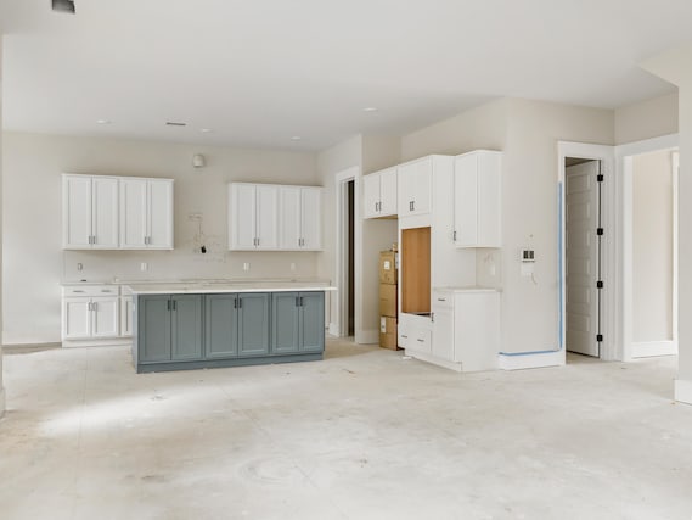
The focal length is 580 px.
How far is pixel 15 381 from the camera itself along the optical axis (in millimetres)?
5673

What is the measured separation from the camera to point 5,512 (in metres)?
2.71

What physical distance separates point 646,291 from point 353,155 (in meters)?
4.20

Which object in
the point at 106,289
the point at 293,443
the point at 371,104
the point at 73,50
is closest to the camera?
the point at 293,443

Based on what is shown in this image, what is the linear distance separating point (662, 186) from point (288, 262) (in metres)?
5.48

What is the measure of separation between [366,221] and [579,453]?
16.2ft

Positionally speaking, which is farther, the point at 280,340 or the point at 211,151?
the point at 211,151

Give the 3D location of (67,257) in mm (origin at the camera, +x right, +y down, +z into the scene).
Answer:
(-3944, -34, 8177)

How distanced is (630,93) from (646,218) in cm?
161

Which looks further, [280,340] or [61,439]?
[280,340]

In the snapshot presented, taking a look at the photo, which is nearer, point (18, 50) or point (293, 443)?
point (293, 443)

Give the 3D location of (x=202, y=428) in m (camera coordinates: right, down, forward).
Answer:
(-1.01, 1.18, 4.07)

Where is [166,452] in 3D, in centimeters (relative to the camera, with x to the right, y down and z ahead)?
(-111, 118, 356)

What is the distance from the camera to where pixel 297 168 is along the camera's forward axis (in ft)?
31.3

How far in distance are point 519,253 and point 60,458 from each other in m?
4.71

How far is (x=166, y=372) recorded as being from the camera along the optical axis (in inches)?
239

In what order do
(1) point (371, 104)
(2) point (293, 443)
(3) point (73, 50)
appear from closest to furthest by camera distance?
1. (2) point (293, 443)
2. (3) point (73, 50)
3. (1) point (371, 104)

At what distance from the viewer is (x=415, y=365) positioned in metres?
6.38

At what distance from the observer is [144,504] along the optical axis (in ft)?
9.14

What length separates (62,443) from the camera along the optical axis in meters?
3.72

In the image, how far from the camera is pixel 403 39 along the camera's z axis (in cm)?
461

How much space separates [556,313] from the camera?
6413 mm

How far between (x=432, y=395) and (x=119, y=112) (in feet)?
16.0
